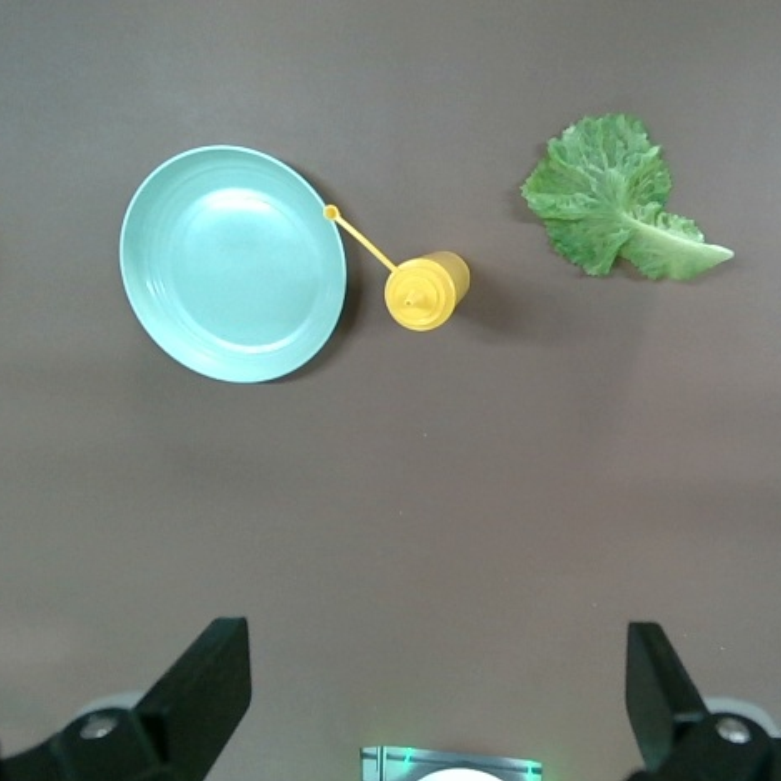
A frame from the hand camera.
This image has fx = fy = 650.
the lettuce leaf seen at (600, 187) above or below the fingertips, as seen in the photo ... above
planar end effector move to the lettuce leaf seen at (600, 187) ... right by 11 cm, then up by 19 cm
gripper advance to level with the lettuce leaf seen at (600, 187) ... 38 cm
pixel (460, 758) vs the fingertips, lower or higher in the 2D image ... lower
